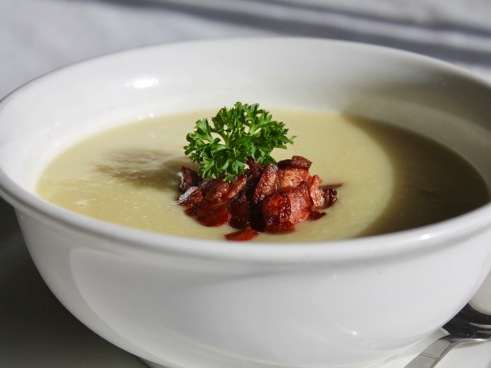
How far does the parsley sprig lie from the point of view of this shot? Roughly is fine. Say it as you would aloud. Twenty-eight centimetres.
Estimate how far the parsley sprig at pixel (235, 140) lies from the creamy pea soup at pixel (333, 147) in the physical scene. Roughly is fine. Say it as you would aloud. Five centimetres.
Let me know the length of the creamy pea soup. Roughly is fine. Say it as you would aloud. Thirteen centimetres.
